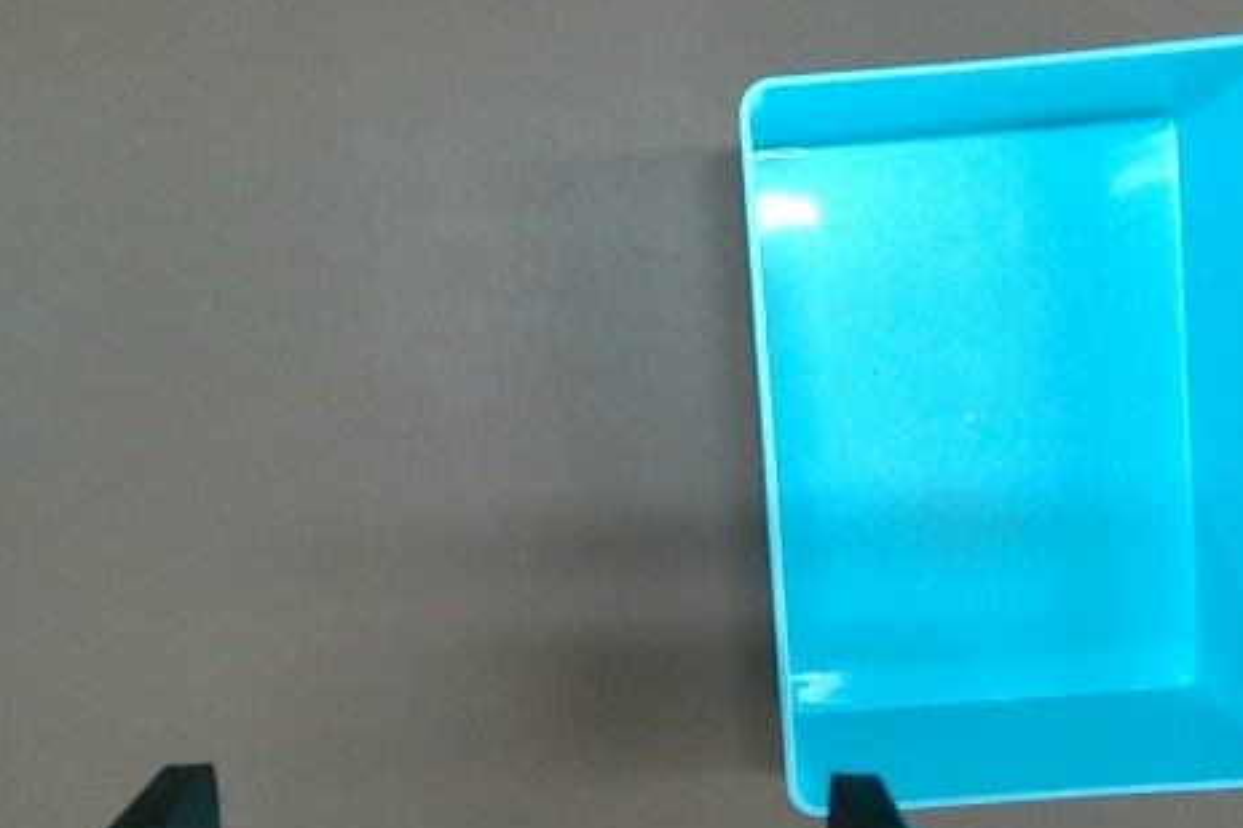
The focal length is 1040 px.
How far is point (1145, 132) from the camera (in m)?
0.520
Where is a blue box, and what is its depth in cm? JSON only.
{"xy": [1043, 271], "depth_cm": 52.8}
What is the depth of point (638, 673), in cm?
55.5
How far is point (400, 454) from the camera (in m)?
0.552
